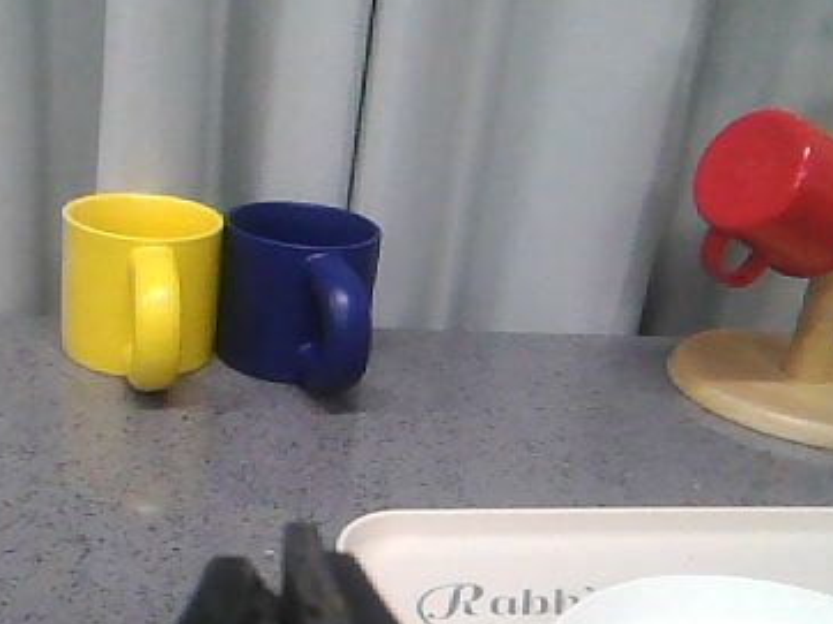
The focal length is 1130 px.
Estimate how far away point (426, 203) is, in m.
0.69
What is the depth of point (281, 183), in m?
0.68
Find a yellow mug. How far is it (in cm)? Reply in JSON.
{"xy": [139, 302], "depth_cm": 56.0}
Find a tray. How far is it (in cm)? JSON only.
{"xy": [475, 583], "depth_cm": 45.7}
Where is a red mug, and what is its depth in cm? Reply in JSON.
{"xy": [804, 194], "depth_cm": 55.4}
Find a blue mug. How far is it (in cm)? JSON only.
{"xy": [297, 284], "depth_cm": 59.4}
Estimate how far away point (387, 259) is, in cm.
69.8
